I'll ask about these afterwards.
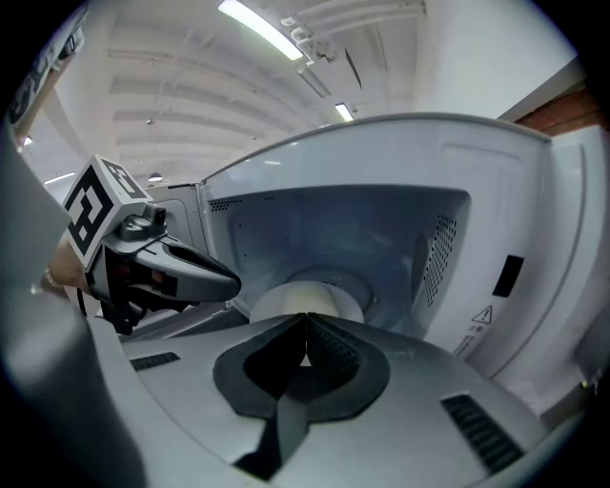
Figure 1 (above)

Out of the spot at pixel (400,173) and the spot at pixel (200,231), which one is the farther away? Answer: spot at pixel (200,231)
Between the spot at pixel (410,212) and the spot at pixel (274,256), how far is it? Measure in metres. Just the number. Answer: 0.320
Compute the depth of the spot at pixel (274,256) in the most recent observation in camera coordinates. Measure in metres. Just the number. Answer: 0.348
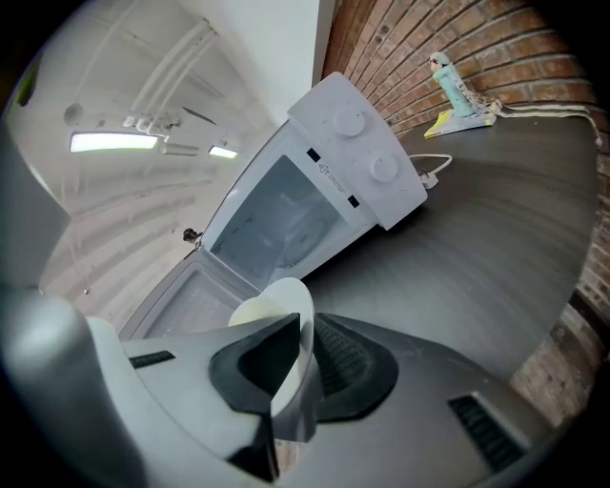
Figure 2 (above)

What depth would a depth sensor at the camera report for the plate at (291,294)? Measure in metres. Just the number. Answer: 0.135
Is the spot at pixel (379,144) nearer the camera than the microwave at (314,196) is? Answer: Yes.
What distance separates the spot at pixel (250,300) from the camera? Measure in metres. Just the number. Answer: 0.148
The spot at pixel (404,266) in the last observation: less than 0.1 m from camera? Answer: No.
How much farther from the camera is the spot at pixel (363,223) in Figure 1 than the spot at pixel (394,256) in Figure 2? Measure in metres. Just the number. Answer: 0.131
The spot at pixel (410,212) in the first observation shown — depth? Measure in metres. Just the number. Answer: 0.256
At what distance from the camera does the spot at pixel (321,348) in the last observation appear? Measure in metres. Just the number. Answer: 0.094
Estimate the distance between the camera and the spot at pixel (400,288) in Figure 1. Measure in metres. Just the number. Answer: 0.236
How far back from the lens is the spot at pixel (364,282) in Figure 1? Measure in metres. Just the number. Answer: 0.272
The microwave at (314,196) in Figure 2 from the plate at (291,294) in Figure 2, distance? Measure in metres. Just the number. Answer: 0.431
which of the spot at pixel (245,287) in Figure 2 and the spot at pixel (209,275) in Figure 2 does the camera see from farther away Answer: spot at pixel (245,287) in Figure 2
